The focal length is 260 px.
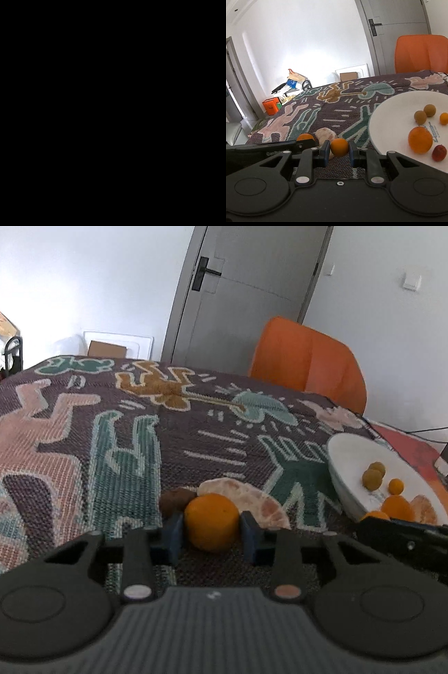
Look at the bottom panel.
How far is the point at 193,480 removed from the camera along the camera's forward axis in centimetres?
21.8

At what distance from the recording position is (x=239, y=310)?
1.499 m

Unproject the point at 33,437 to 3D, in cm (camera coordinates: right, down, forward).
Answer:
(-18.3, -1.3, 19.6)

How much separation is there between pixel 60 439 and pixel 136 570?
7.60 inches

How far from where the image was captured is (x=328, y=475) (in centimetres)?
28.7

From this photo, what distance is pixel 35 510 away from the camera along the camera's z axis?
5.56 inches

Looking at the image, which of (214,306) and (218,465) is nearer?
(218,465)

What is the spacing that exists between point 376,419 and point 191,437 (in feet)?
3.544

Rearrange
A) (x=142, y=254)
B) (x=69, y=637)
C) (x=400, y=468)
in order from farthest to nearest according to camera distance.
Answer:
(x=142, y=254)
(x=400, y=468)
(x=69, y=637)

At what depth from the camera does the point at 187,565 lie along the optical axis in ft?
0.500

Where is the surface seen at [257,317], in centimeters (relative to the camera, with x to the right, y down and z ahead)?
(23.0, -89.2, 155.1)

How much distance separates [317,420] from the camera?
0.420 metres

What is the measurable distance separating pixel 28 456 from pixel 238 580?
0.197 metres

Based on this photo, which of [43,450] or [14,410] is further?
[14,410]

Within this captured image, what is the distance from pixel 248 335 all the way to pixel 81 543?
175.1 cm

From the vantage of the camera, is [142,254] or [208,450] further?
[142,254]

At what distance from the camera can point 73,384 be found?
0.982 ft

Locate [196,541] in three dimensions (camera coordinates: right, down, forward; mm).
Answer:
(-16, 56, 148)

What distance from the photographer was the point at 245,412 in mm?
367

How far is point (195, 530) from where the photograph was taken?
146mm

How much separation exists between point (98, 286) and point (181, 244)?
1.872 feet

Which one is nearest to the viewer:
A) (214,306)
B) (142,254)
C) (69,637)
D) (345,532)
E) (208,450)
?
(69,637)

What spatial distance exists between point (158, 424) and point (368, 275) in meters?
1.468
